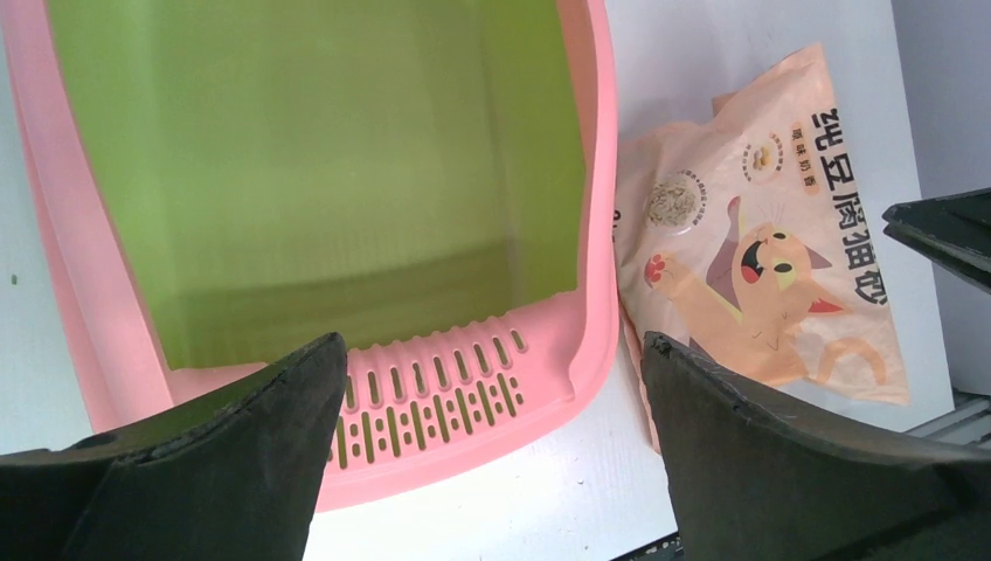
Relative to the large rectangular plastic litter box at 321,166, is the bag at 748,271 on the left or the right in the image? -> right
in the picture, is the bag at 748,271 down or up relative to the large rectangular plastic litter box at 321,166? -> down
